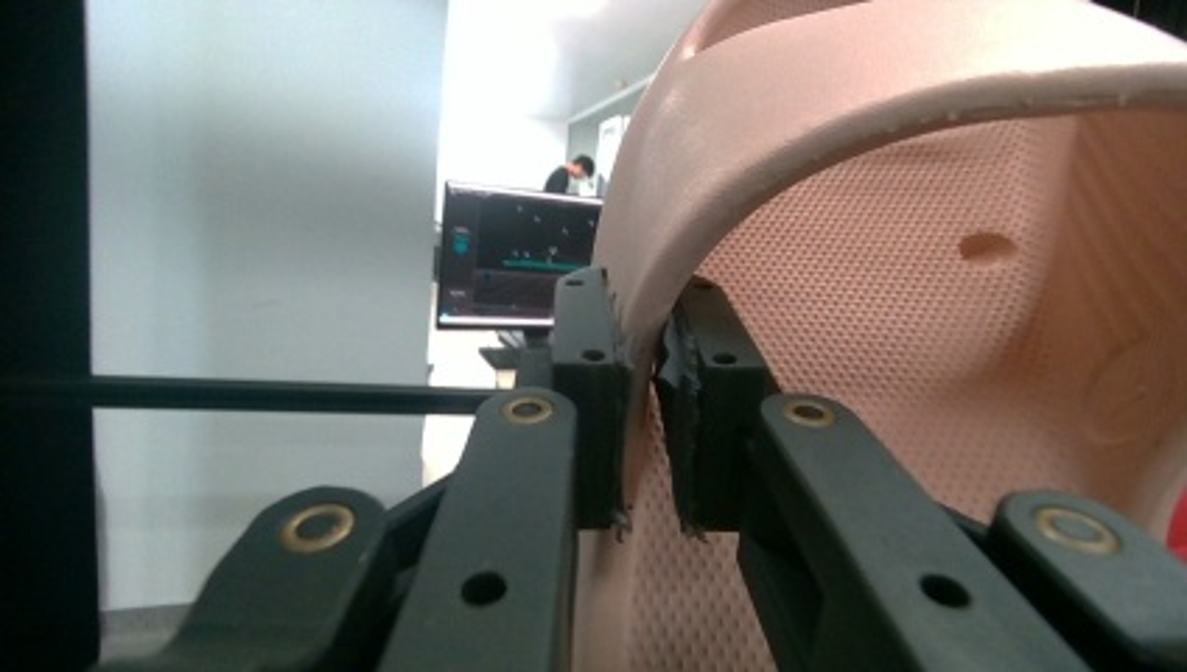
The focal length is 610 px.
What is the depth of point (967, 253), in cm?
18.8
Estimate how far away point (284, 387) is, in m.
0.91
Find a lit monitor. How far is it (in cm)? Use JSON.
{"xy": [510, 259], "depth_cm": 152.8}
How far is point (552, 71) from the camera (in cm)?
485.2
